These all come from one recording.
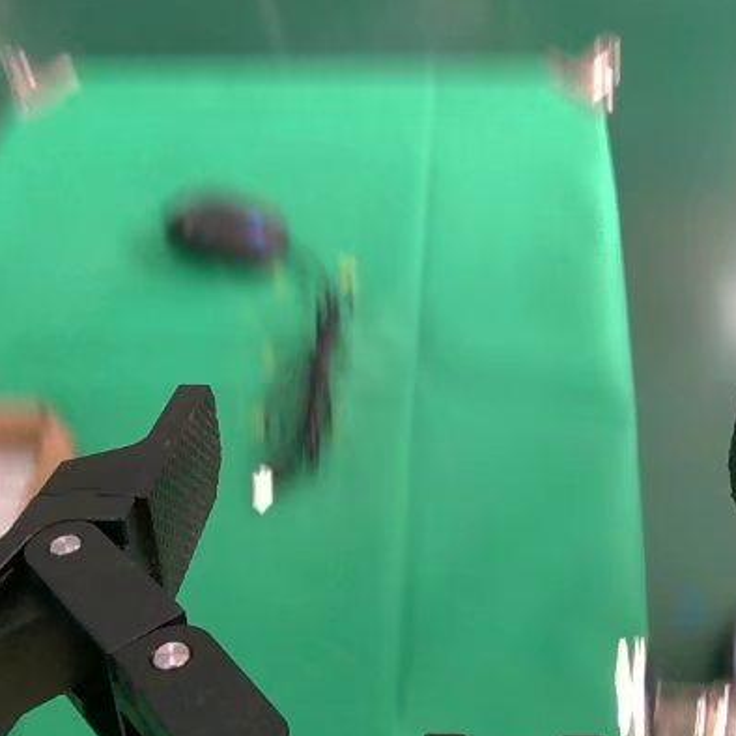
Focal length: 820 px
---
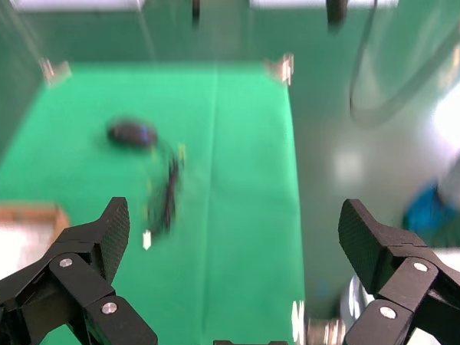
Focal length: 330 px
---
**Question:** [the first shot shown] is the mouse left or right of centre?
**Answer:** left

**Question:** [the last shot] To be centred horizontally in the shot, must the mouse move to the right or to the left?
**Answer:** right

